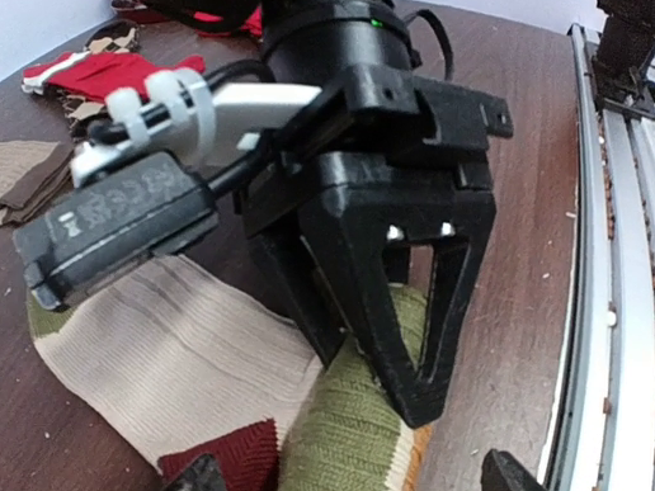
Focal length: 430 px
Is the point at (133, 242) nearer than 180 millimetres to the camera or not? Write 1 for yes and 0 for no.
1

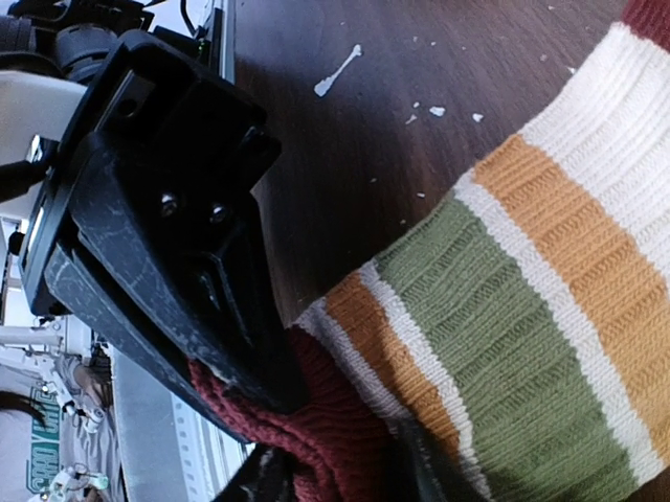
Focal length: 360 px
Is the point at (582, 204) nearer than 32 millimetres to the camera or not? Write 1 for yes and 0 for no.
0

